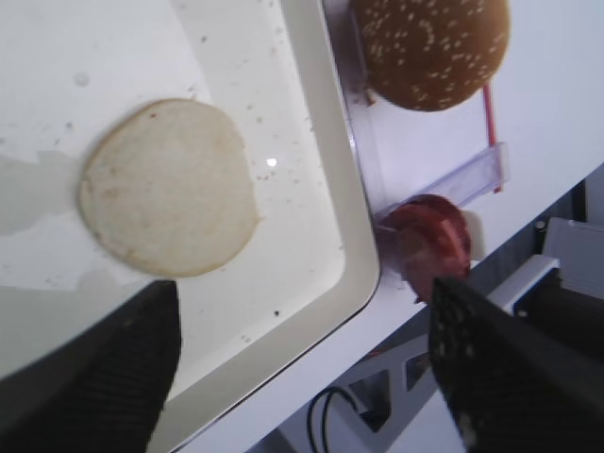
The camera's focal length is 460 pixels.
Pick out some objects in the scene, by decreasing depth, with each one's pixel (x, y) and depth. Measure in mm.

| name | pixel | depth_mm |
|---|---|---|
| clear plastic piece | [487, 172] | 402 |
| dark red round object | [433, 241] | 277 |
| brown burger bun | [420, 55] | 233 |
| round beige disc | [169, 192] | 226 |
| white plastic tray | [72, 71] | 199 |

